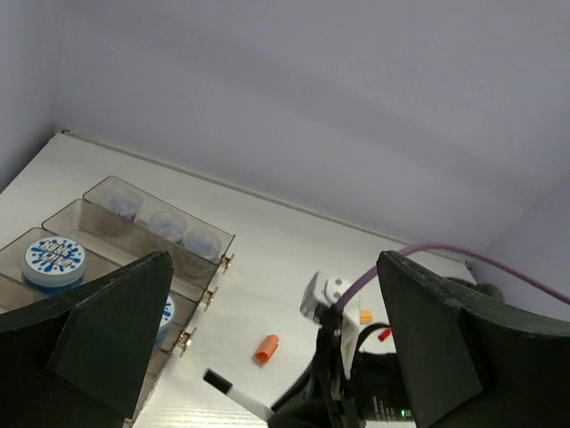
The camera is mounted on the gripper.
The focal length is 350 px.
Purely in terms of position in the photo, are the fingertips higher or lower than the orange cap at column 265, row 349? In the photo, the fingertips appear higher than the orange cap at column 265, row 349.
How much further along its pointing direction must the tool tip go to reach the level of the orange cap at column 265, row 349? 8.6 centimetres more.
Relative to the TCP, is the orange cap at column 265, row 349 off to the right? no
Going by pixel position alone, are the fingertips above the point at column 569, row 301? Yes.
